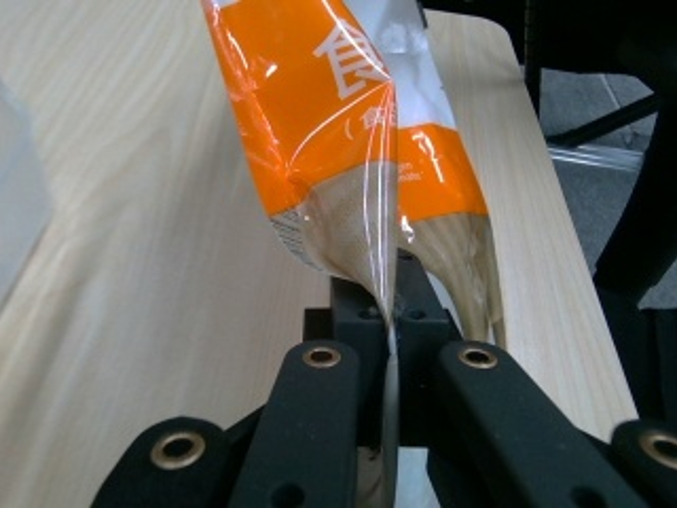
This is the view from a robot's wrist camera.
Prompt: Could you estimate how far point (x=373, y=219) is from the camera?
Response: It's 9.6 cm away.

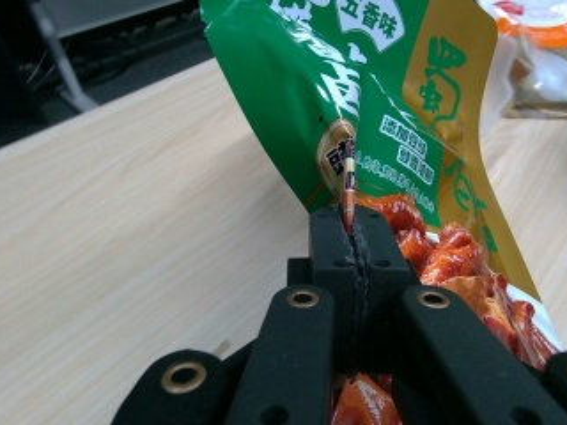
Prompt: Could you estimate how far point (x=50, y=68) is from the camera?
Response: It's 168.9 cm away.

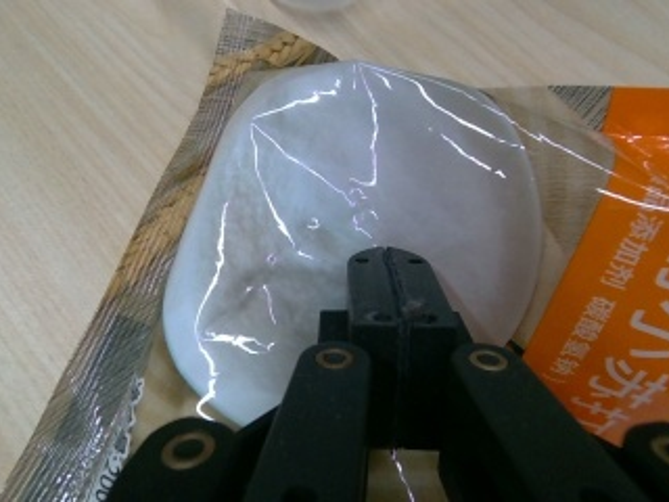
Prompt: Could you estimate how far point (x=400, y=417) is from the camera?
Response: It's 7.7 cm away.

